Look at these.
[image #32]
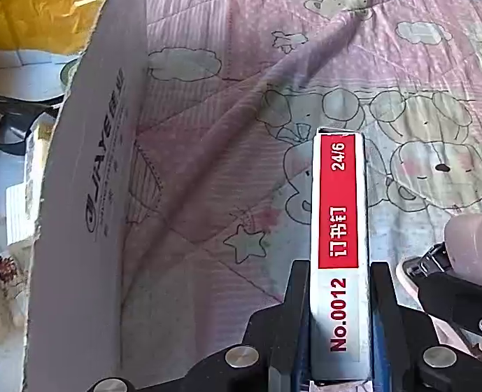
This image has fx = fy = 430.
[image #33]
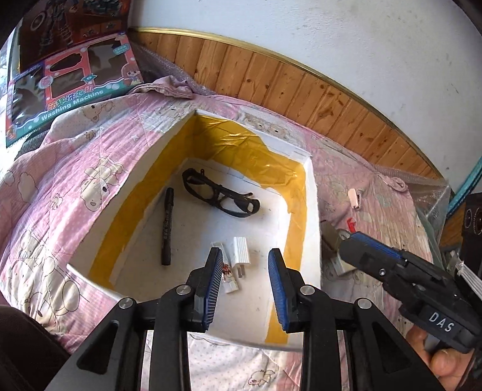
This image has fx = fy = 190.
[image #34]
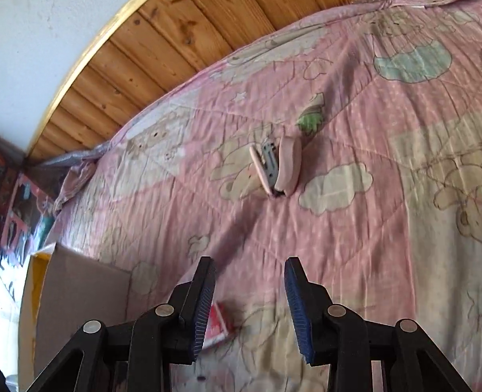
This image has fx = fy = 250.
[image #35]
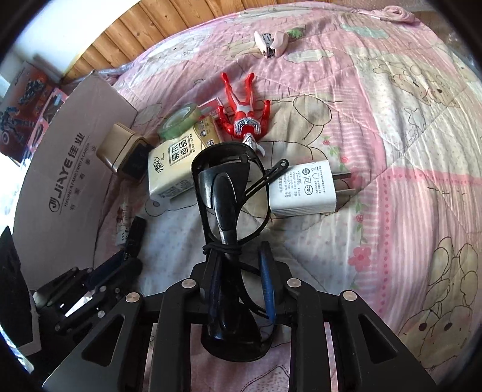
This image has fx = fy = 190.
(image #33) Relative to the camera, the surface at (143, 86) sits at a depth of 0.469 metres.
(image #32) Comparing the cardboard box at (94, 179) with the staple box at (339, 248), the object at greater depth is the cardboard box.
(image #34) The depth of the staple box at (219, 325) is 0.189 metres.
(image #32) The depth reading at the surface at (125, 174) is 0.273 metres.
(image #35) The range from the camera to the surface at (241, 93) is 0.186 metres.
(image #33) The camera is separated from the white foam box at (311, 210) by 0.247 metres.
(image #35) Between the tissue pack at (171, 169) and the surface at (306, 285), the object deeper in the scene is the tissue pack at (171, 169).
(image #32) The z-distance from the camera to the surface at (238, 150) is 0.313 metres.
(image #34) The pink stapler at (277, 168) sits 0.226 metres from the camera.
